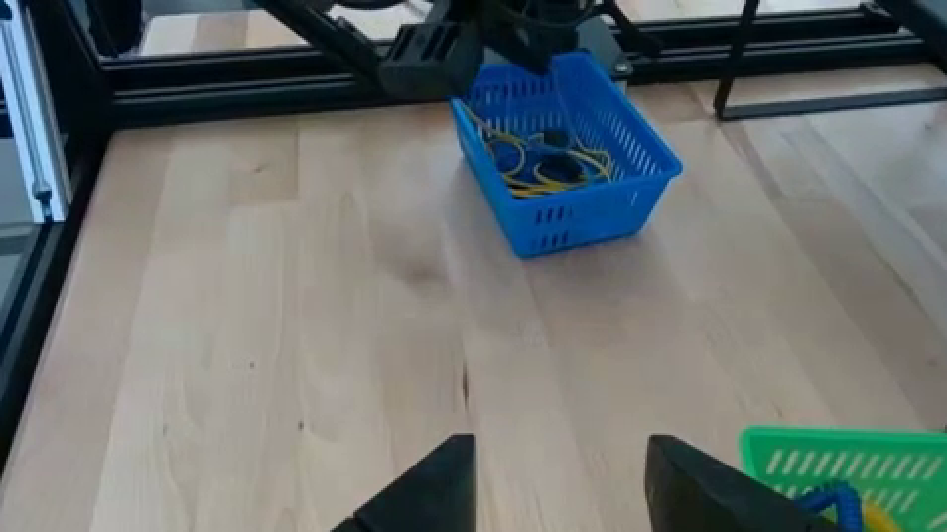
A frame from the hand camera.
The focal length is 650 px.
The side-to-side move that centers the gripper on the blue basket at (572,100) is 3.6 centimetres right.
Right now, the green basket at (938,479) is 25.6 centimetres from the gripper tips.
In the wrist view, the vertical jog that puts the tool tip in line with the blue basket at (572,100) is 6.4 centimetres up.
Counting only the direction the gripper points, the blue basket at (572,100) is ahead of the jaw tips by 42.9 centimetres.
